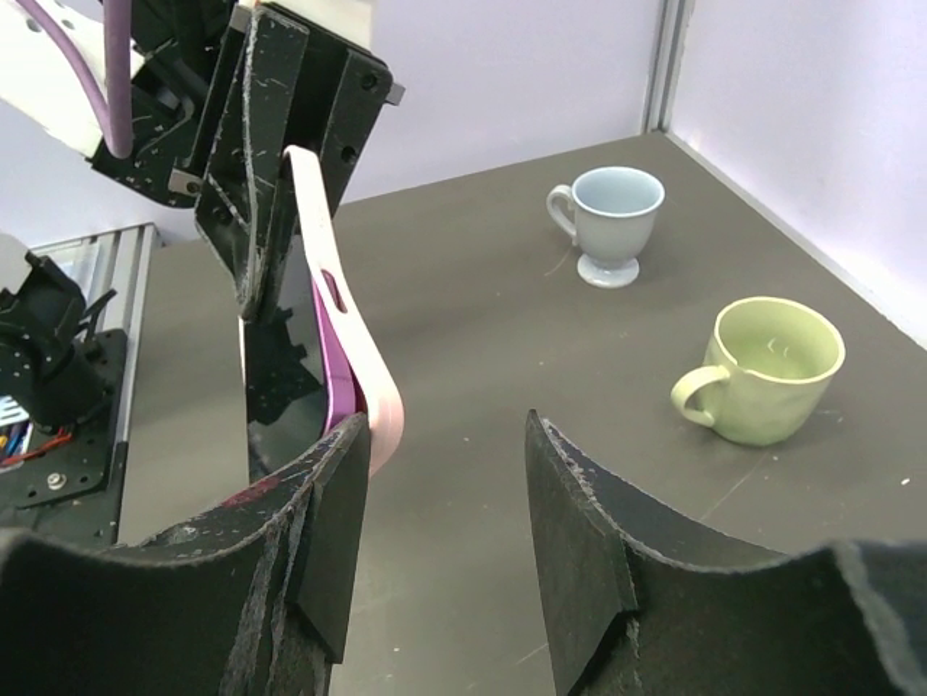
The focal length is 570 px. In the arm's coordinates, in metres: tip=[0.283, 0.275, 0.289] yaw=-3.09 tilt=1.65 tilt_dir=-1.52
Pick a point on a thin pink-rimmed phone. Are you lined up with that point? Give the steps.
Thin pink-rimmed phone: pixel (371, 373)
Going straight down, the gripper lands: below the image
Offset right in the image ≈ -0.021 m
Offset up in the image ≈ 0.015 m
Image right, in the arm's axes = (cos(yaw), sin(yaw)) = (cos(-3.09), sin(-3.09)) = (-0.999, -0.052)
Image up, in the arm's axes = (-sin(yaw), cos(yaw)) = (0.052, -0.999)
Move = offset right × image right + offset up × image up = -0.021 × (-0.999, -0.052) + 0.015 × (0.052, -0.999) = (0.022, -0.014) m
Goal = tip + move = (0.283, 0.275) + (0.022, -0.014) = (0.305, 0.261) m
Distance to move = √(0.022² + (-0.014)²) = 0.026 m
Lined up (within 0.02 m)? 0.026 ≥ 0.02, so no
